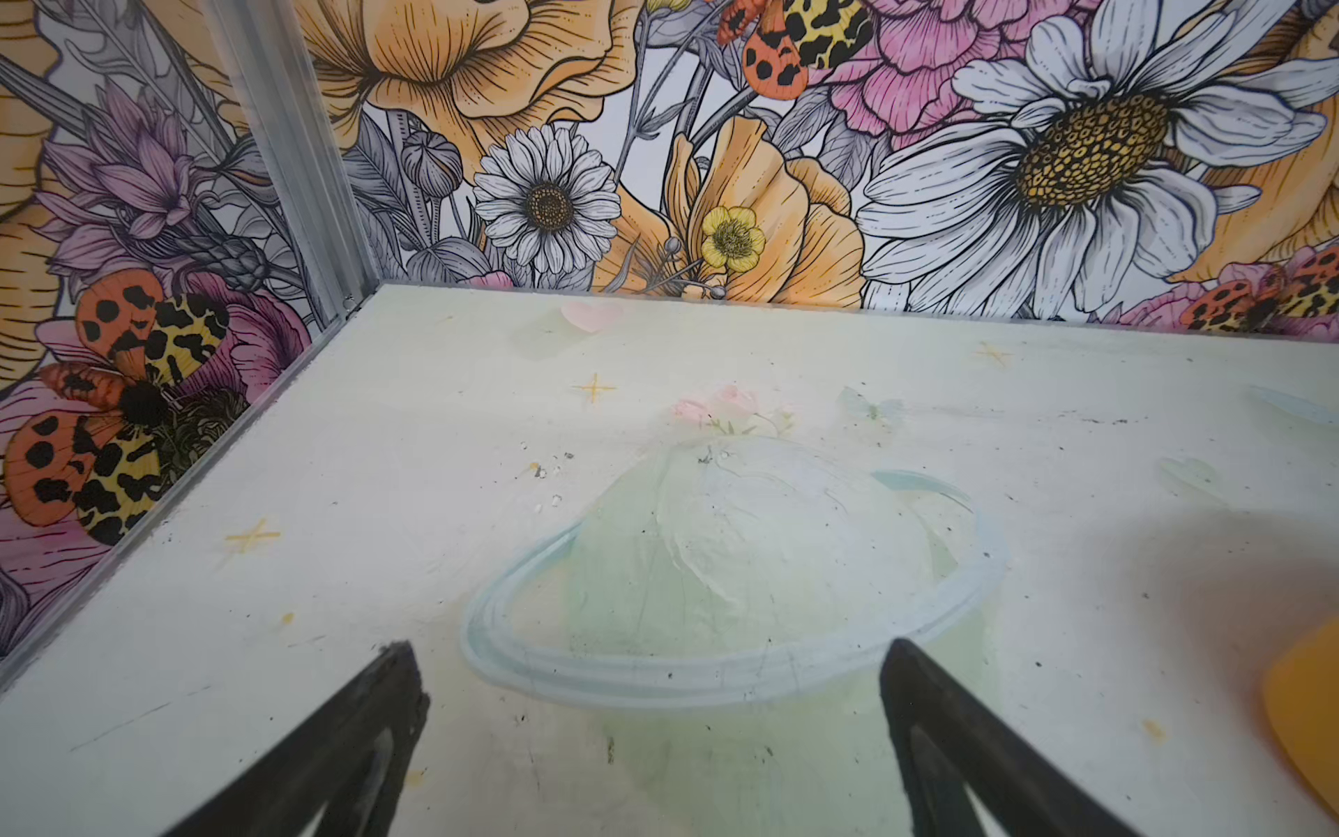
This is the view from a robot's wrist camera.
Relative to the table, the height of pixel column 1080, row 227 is 71mm.
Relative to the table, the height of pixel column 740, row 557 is 0mm.
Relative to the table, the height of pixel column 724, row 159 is 106mm.
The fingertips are 107mm off the table.
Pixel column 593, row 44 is 175mm above the table.
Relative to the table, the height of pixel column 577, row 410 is 0mm.
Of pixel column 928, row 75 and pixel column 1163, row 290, pixel column 1163, row 290 is lower.
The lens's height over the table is 206mm.
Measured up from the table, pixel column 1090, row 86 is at 170mm.
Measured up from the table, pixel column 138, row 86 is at 152mm.
